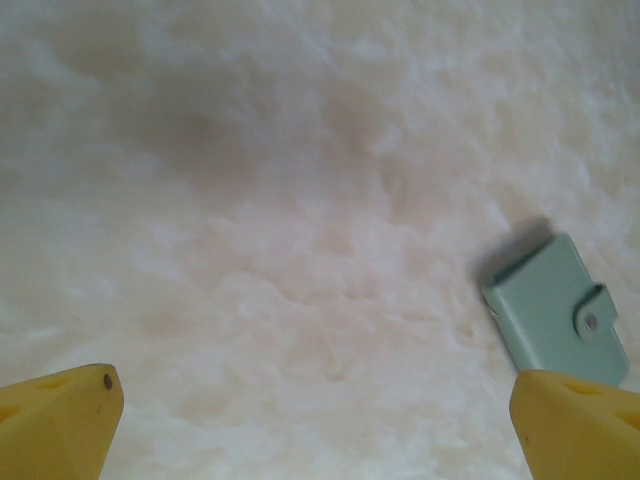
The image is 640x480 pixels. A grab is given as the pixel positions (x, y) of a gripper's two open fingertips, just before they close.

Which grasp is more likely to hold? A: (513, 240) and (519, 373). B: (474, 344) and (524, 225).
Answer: A

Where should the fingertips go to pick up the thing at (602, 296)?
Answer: [[559, 389], [594, 270]]

